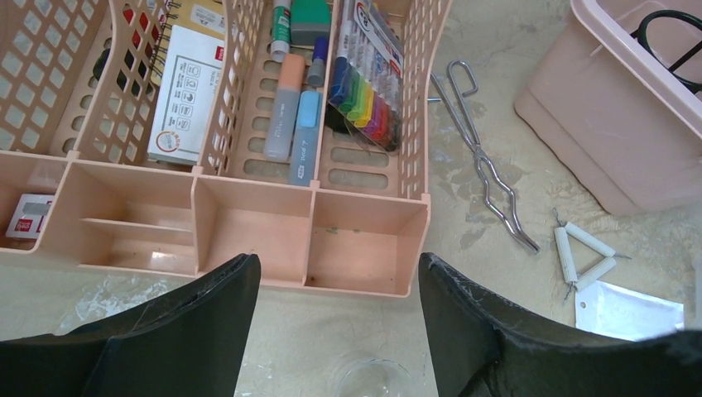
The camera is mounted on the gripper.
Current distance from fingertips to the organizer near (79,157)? 0.201 m
